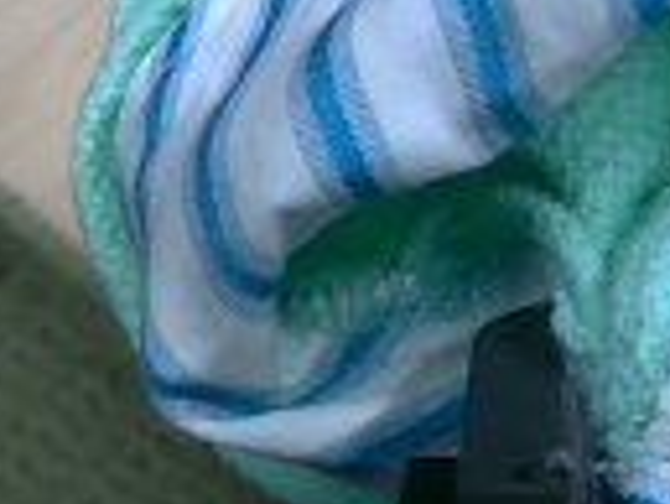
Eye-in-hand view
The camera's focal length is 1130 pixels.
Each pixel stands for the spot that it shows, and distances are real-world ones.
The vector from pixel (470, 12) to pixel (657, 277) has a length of 1.1 in.
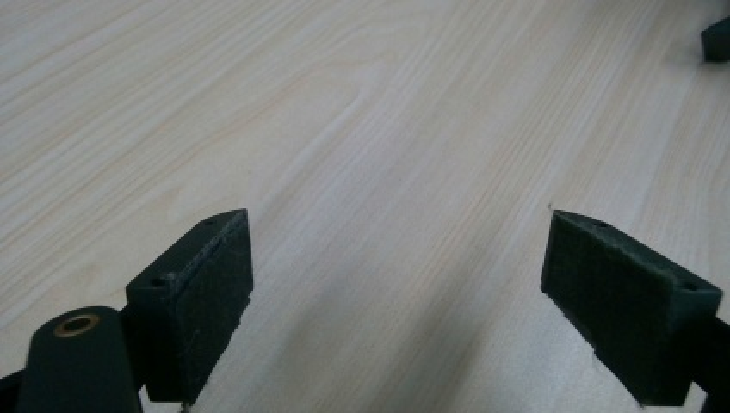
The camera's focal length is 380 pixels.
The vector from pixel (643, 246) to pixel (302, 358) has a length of 3.8 in.
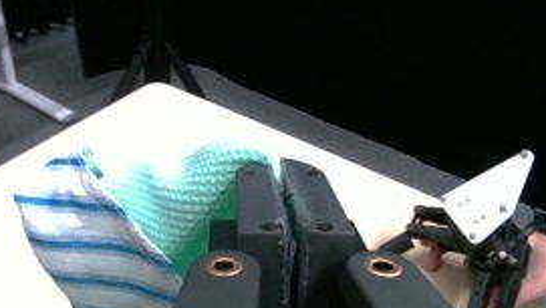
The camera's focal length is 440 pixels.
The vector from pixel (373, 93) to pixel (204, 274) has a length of 60.5 in.
